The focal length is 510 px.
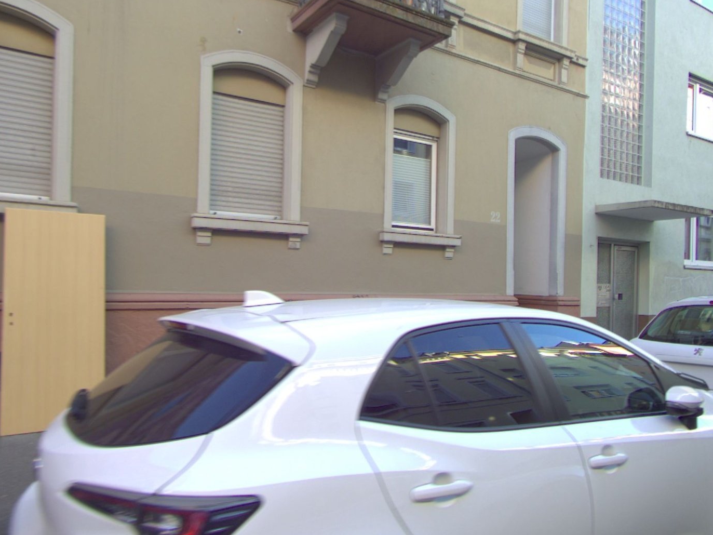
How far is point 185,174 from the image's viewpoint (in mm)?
5481

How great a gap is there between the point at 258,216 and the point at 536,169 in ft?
19.0

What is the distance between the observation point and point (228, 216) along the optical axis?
222 inches

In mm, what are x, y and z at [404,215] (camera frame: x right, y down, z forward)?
(689, -733, 7621)

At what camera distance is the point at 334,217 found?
660 cm

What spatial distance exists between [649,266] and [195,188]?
9518 millimetres

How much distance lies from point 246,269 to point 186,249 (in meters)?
0.74

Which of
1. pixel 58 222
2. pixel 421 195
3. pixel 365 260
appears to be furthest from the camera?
pixel 421 195

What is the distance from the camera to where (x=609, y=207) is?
9.65 metres

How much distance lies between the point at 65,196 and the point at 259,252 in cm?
215

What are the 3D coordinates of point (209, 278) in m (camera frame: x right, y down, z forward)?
(-1.66, 0.11, 5.64)

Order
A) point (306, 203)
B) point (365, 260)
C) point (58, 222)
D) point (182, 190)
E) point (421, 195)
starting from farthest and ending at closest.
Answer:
point (421, 195)
point (365, 260)
point (306, 203)
point (182, 190)
point (58, 222)

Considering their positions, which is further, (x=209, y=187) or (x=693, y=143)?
(x=693, y=143)

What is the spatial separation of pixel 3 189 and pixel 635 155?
36.8ft

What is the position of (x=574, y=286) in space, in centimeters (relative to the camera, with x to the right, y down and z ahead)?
(386, 33, 952)

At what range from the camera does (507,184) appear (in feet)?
27.9

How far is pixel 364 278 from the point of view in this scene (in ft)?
22.5

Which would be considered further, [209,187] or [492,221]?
[492,221]

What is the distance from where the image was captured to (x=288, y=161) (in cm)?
619

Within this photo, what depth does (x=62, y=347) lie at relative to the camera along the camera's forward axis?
4.50m

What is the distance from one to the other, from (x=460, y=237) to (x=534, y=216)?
232 cm

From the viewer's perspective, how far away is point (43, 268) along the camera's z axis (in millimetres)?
4516

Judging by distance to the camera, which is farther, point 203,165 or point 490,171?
point 490,171
